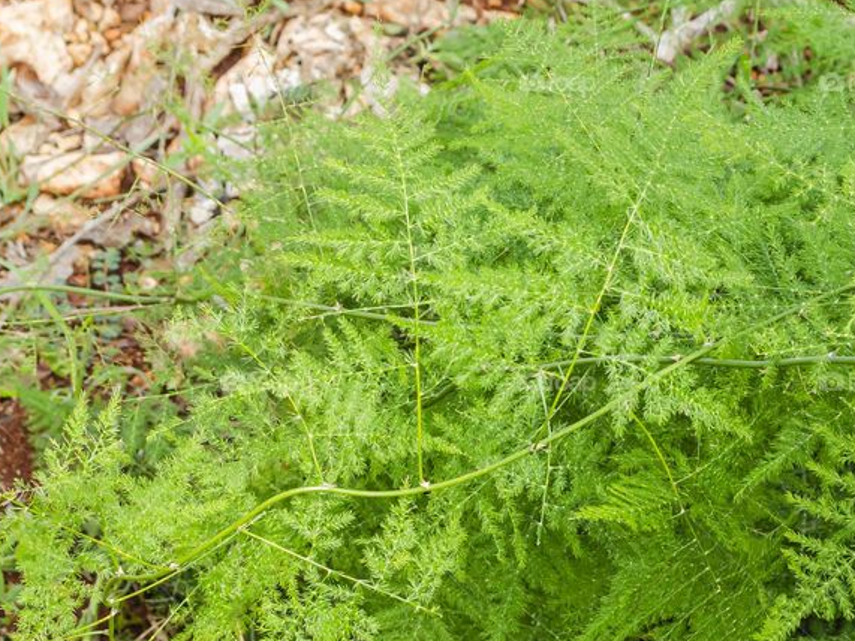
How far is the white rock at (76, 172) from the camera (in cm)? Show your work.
Endpoints: (23, 168), (128, 166)
True size ≈ 30.9 cm
Apparent size = √((128 - 23)² + (168 - 166)²) = 105 px
Focal length ≈ 1030 px
Depth = focal length × true size / apparent size = 1030 × 30.9 / 105 = 303.1 cm
